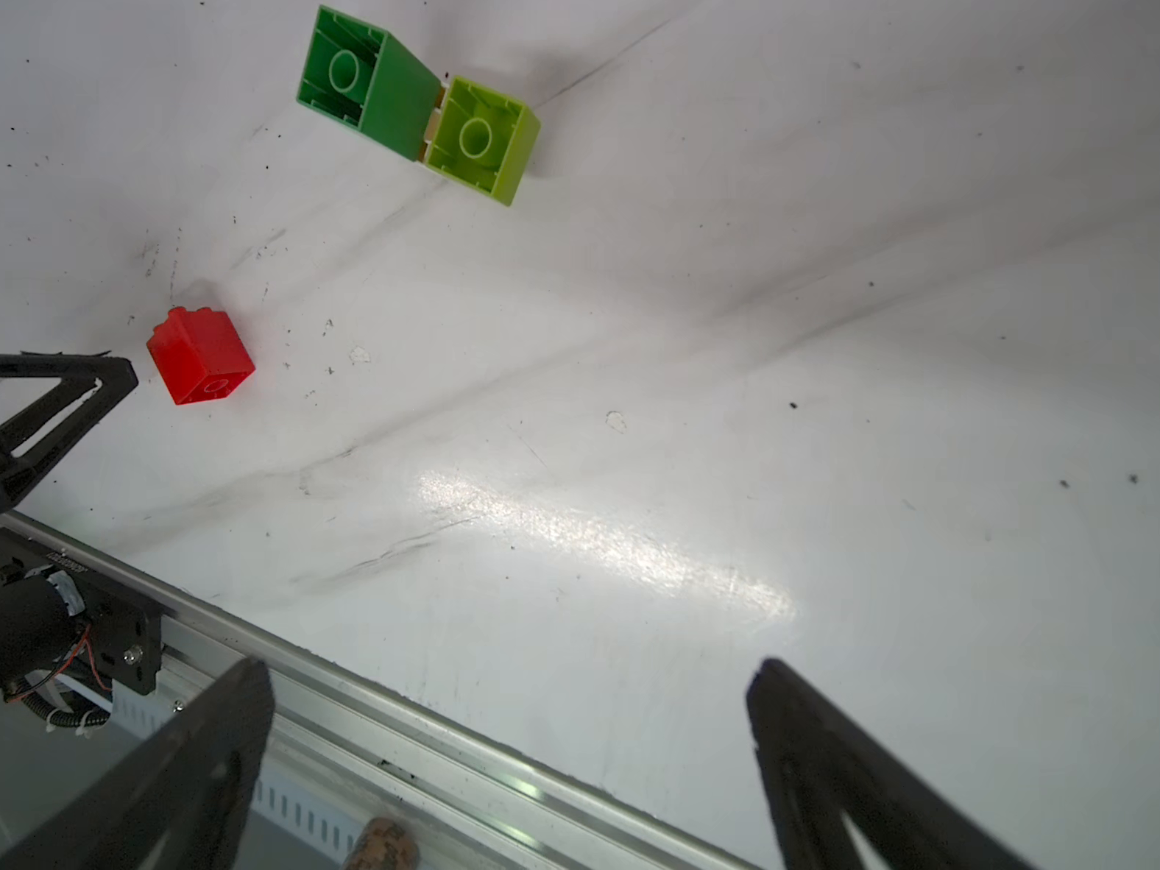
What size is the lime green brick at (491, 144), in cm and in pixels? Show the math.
Actual size ≈ 3.6 cm
Endpoints: (440, 123), (528, 159)
Size in the image = √((528 − 440)² + (159 − 123)²) = 95 px
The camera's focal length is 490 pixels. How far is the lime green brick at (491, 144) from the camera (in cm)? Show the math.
Depth = focal length × actual size ÷ size in the image = 490 × 3.6 ÷ 95 = 18.6 cm
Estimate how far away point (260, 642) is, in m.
0.323
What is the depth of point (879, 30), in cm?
17.0
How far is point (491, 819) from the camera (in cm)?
28.0
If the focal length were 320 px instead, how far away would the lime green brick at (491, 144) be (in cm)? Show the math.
Depth = focal length × actual size ÷ size in the image = 320 × 3.6 ÷ 95 = 12.1 cm
